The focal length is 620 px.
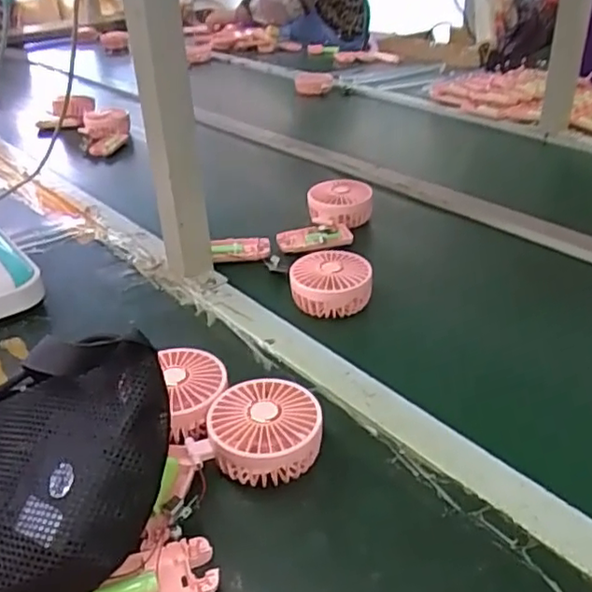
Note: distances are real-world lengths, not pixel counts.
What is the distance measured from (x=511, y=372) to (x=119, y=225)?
1.769 ft

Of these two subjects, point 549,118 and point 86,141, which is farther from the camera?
point 86,141

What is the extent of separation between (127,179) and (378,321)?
1.933ft

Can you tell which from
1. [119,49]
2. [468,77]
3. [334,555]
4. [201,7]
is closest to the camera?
[334,555]

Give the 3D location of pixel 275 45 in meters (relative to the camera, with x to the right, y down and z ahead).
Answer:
(-0.050, -0.622, 1.546)

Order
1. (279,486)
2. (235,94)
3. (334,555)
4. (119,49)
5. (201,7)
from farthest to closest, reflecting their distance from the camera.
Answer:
(201,7) > (119,49) > (235,94) > (279,486) > (334,555)

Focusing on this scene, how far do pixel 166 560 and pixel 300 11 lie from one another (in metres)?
1.399

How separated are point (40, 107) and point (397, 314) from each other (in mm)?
965

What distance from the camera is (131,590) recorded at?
15.37 inches

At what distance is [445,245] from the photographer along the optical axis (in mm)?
753

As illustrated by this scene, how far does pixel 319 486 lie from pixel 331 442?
0.040 m

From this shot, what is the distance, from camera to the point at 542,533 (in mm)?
416

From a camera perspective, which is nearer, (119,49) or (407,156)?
(407,156)

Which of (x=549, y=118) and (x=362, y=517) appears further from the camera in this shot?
(x=549, y=118)

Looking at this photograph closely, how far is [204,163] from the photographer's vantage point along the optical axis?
117.7 cm

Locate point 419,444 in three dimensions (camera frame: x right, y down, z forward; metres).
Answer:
(0.098, 0.118, 0.493)

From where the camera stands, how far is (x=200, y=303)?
2.252ft

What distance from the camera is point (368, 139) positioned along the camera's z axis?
1315 millimetres

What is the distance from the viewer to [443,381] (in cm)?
65.9

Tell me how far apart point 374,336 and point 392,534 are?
318mm

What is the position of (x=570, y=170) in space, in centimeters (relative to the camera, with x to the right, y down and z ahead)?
(46.2, -21.2, 105.1)

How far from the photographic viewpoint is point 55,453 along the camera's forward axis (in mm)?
393

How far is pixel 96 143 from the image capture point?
111.9 centimetres
